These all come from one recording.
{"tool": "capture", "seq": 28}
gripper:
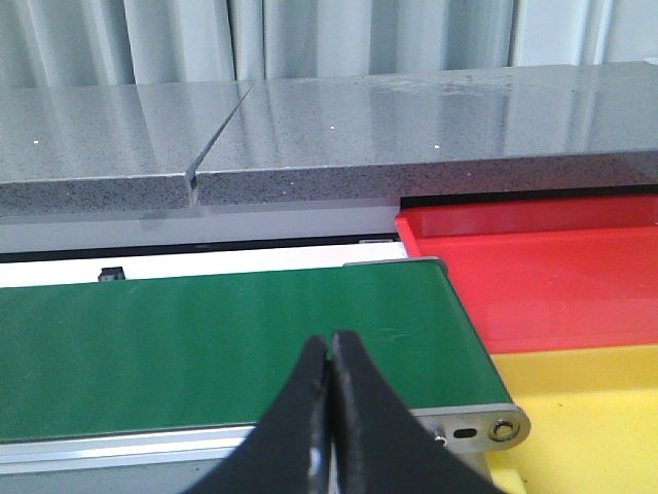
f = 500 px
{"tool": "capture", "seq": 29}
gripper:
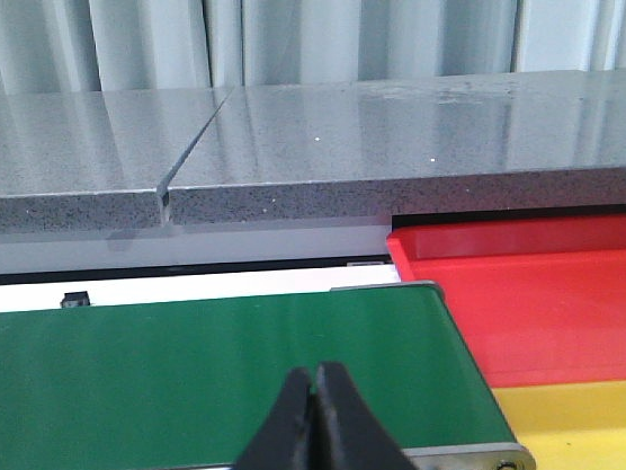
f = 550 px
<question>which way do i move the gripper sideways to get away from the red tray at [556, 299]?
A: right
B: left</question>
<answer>B: left</answer>
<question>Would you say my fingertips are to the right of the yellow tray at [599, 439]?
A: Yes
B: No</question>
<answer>B: No</answer>
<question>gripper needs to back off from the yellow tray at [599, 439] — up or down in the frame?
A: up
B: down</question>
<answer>A: up</answer>
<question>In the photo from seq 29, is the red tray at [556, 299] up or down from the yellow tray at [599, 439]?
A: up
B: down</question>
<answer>A: up</answer>
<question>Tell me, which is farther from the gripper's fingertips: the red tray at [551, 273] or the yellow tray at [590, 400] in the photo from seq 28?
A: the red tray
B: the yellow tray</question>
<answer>A: the red tray</answer>
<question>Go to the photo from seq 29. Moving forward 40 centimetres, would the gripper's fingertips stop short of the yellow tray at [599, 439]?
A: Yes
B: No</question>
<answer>B: No</answer>
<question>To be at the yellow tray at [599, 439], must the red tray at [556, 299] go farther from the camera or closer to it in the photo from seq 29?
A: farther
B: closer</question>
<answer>B: closer</answer>
